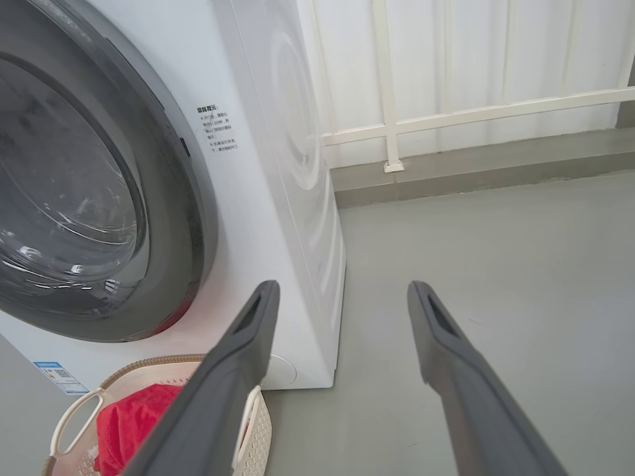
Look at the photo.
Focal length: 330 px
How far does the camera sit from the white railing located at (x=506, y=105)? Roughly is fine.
112 centimetres
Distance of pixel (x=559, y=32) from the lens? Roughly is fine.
104 centimetres
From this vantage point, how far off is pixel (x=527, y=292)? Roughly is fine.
70 centimetres
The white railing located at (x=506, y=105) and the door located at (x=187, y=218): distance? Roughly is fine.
120 centimetres
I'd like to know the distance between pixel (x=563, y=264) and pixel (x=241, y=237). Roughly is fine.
76 centimetres
